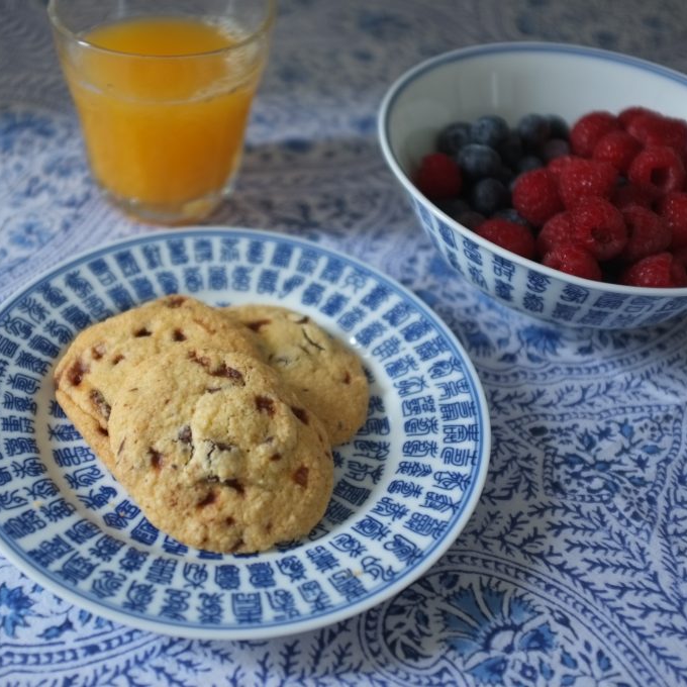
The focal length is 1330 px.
Prompt: Determine whether the cookie at x=221, y=450 is narrower than 10 cm.
Response: yep

Prompt: Compute the real length of the raspberry at x=585, y=181.
Response: 2.2 cm

Prompt: Based on this photo, what's the distance between the cookie at x=221, y=450 and the raspberry at x=585, y=181?
Response: 17.9 cm

